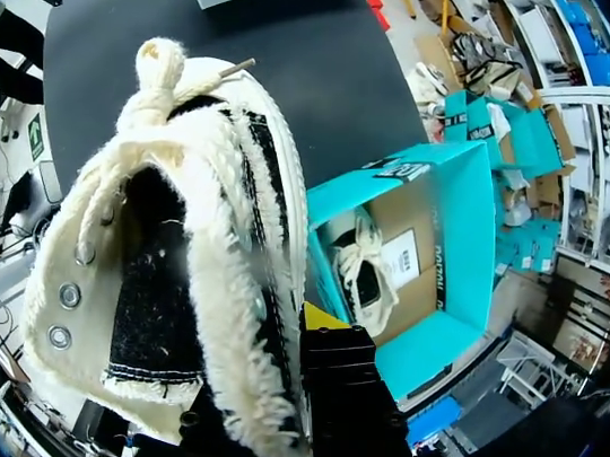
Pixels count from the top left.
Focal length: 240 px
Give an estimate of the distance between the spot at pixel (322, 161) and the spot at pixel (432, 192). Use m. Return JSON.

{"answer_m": 0.223}

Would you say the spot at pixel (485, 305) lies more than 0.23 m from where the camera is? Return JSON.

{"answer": true}

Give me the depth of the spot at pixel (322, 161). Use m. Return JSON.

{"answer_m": 0.365}

